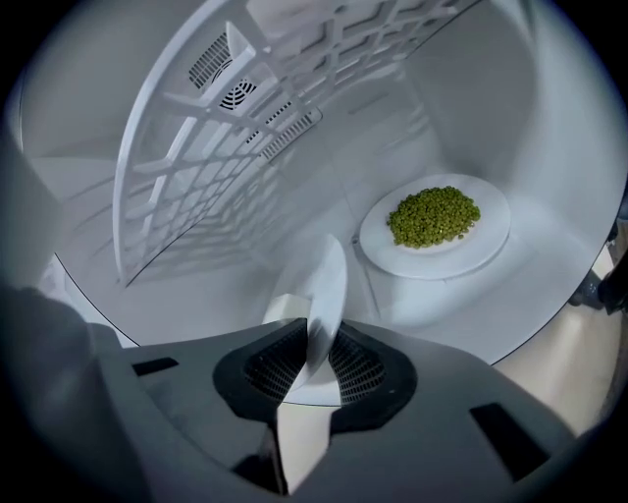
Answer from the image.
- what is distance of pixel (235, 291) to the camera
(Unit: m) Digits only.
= 0.201
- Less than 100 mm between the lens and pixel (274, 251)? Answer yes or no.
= no
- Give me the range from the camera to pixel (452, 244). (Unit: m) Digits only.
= 0.094
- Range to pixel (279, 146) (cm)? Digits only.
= 16.7
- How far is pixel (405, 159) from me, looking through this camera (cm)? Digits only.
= 15.6
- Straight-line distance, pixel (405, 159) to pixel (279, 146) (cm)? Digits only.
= 16.3
